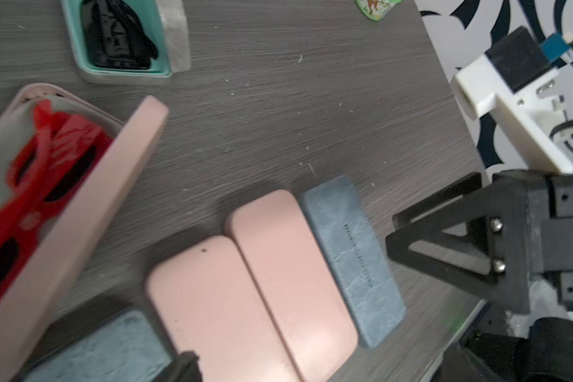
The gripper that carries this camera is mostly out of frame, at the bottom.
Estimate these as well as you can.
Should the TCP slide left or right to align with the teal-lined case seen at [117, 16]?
left
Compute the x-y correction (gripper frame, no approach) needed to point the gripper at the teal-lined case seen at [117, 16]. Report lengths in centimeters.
17.1 cm left, 10.7 cm up
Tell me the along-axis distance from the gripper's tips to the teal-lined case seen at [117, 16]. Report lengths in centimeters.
~23.0 cm
